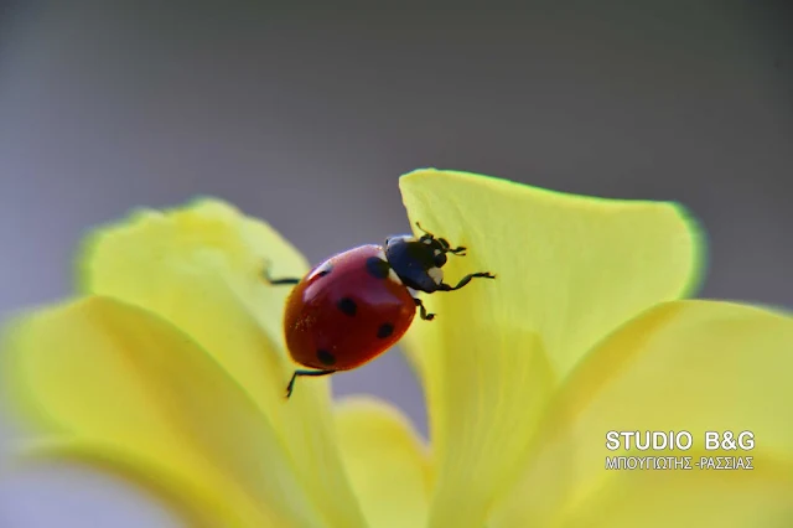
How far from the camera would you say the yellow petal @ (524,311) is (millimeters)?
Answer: about 49 mm
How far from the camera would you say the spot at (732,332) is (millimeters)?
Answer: about 48 mm
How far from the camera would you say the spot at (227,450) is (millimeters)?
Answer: about 50 mm
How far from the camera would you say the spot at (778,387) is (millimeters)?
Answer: about 47 mm
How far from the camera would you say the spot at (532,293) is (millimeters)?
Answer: about 49 mm
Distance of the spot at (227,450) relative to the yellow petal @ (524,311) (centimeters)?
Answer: about 1.3 cm
